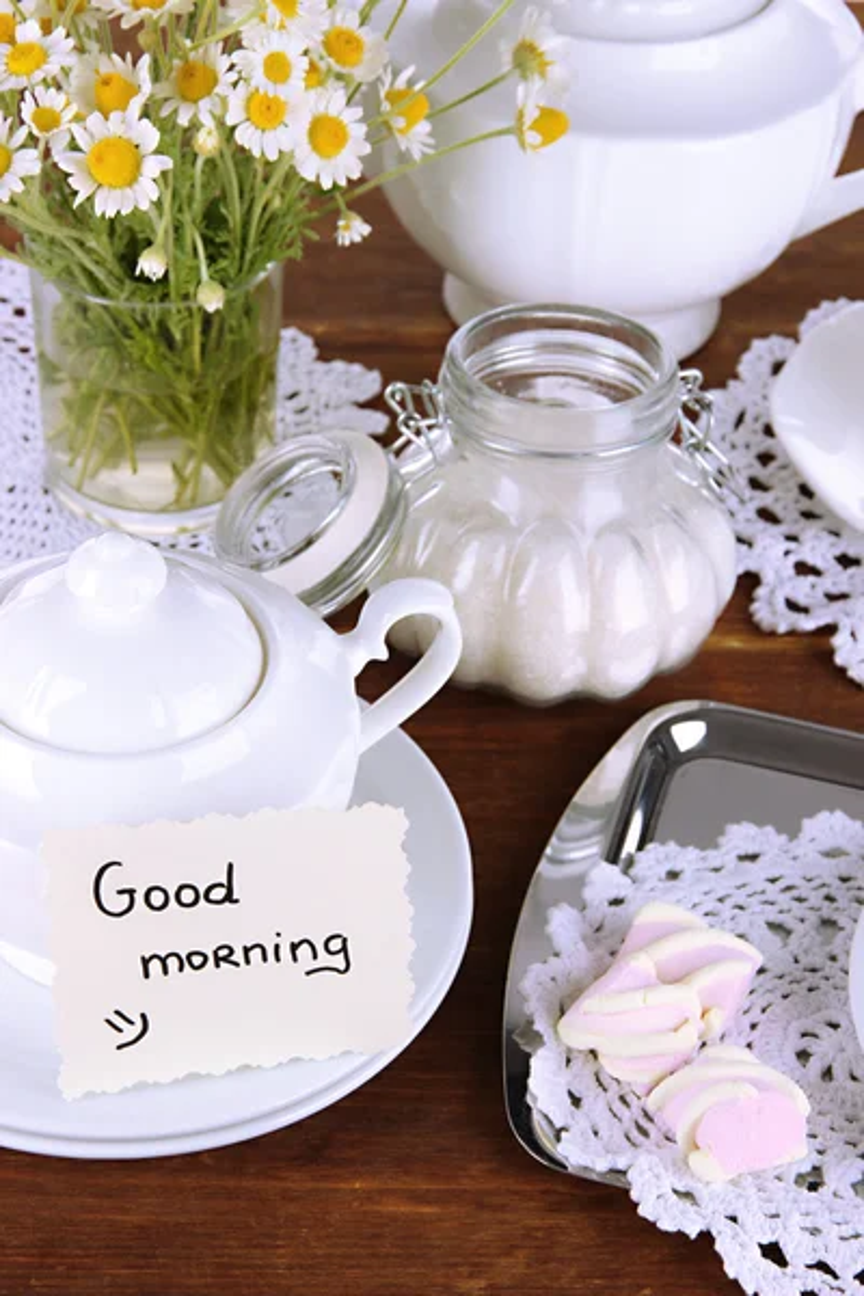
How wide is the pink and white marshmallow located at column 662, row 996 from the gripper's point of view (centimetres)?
3.1
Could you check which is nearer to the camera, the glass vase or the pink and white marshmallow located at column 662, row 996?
pink and white marshmallow
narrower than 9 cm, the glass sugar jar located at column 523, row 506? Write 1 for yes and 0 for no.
0
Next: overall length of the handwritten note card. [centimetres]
8.9
